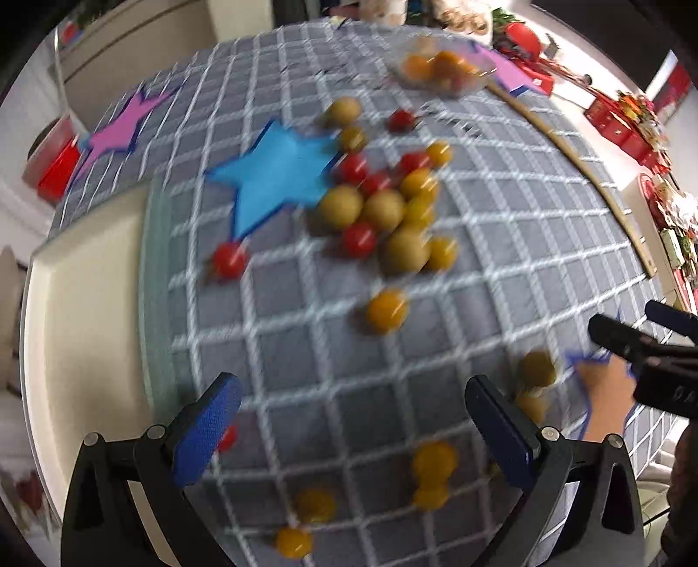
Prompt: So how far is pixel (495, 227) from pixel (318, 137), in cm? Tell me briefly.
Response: A string stretched from pixel (495, 227) to pixel (318, 137) would measure 15.3 centimeters.

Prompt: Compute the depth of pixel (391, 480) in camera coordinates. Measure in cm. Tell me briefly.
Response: Looking through the camera, pixel (391, 480) is about 11.8 centimeters away.

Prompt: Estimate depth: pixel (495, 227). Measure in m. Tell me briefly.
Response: The range from the camera to pixel (495, 227) is 0.168 meters.

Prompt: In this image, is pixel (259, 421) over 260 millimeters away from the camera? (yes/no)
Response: no

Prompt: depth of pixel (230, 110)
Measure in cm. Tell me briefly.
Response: In this image, the depth of pixel (230, 110) is roughly 20.6 centimeters.

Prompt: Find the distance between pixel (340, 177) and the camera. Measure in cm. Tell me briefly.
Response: The camera sees pixel (340, 177) at a depth of 17.5 centimeters.

